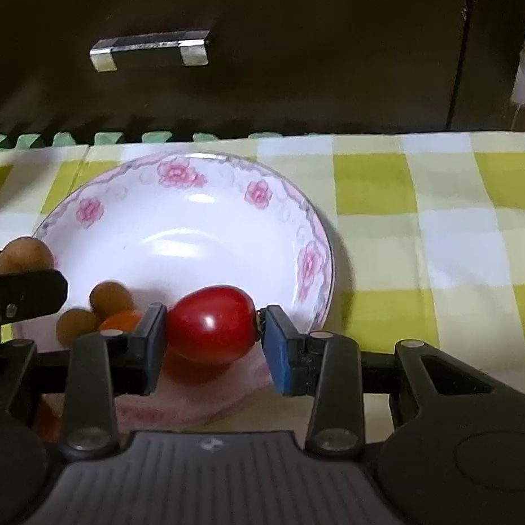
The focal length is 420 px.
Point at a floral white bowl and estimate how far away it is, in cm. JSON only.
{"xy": [168, 225], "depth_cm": 27.5}
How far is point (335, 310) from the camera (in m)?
0.22
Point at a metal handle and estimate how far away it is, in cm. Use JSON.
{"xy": [178, 47], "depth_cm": 27.3}
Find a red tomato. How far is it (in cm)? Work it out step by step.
Location: (212, 327)
Endpoints: (208, 287), (213, 364)
Apparent size = sqrt((213 - 208)^2 + (364 - 287)^2) = 77 px
Real size ≈ 2.6 cm
Depth = focal length * real size / apparent size = 420 * 2.6 / 77 = 14.2 cm
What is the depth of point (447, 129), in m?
0.28
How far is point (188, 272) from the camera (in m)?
0.25
